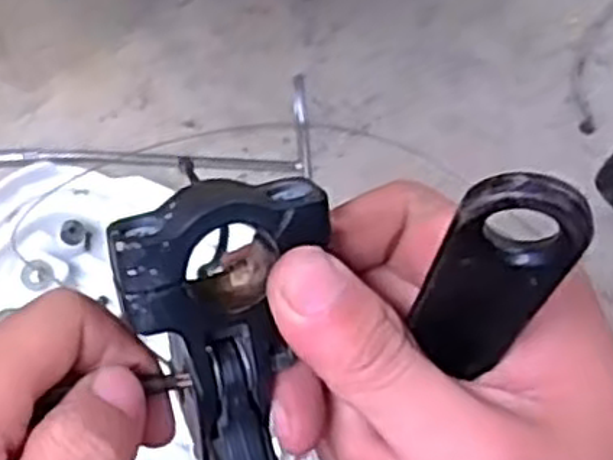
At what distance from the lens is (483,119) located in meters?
0.886

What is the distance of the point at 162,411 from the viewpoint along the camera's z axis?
22.4 cm

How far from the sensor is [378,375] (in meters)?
0.207

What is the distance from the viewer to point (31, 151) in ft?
2.486

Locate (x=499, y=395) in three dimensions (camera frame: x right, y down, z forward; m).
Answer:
(0.040, 0.037, 0.215)

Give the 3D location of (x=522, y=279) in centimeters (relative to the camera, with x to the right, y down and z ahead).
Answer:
(4.1, 1.1, 19.9)

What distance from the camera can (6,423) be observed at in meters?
0.180

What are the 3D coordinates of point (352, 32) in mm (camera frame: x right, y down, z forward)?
(32, -180, 887)

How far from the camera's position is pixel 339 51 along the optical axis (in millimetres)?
879

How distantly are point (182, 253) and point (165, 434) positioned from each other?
2.04 inches

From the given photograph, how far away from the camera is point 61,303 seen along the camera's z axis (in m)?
0.204

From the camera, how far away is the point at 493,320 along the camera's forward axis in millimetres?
212

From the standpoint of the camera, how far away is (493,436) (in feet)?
0.664
